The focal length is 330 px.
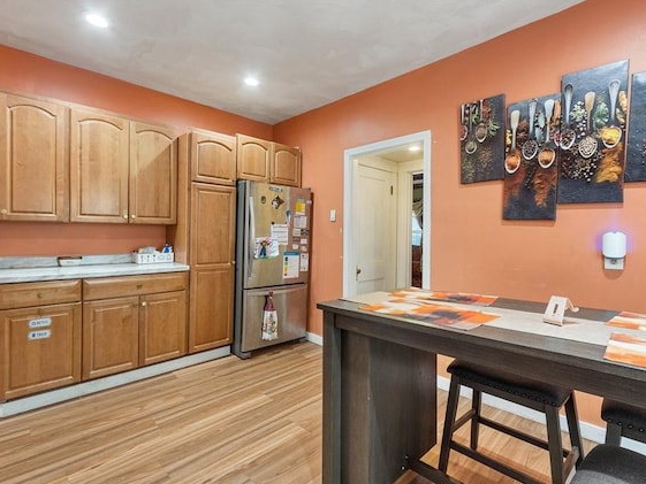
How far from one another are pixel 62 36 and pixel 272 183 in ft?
6.79

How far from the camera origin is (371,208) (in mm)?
3945

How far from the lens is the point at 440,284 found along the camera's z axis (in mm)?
2800

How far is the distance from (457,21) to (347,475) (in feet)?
9.23

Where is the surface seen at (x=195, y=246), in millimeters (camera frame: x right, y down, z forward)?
(-1218, 43, 3171)

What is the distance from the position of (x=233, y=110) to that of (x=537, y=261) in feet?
11.3

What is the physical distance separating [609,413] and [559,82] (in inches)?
78.1

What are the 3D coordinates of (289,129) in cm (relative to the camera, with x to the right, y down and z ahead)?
(-42, -141, 418)

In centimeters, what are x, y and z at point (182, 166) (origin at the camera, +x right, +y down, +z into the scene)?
(-135, -73, 319)

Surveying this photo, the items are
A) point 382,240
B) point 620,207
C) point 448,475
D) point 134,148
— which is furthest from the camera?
point 382,240

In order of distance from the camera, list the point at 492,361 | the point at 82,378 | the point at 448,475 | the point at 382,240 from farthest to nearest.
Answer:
1. the point at 382,240
2. the point at 82,378
3. the point at 448,475
4. the point at 492,361

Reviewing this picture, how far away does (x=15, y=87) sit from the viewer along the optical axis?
8.74 feet

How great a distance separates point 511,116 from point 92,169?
3.31m

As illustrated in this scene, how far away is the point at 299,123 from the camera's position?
4044 mm

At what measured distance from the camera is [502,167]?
2.41 meters

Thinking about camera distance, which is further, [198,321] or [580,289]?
[198,321]

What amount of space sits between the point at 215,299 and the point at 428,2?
9.69 feet

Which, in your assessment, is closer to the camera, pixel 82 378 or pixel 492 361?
pixel 492 361

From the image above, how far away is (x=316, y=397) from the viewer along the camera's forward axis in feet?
8.57

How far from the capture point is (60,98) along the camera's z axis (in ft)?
9.38

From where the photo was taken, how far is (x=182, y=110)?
3.58 metres

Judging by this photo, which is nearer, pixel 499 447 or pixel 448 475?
pixel 448 475

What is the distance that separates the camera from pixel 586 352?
96 cm
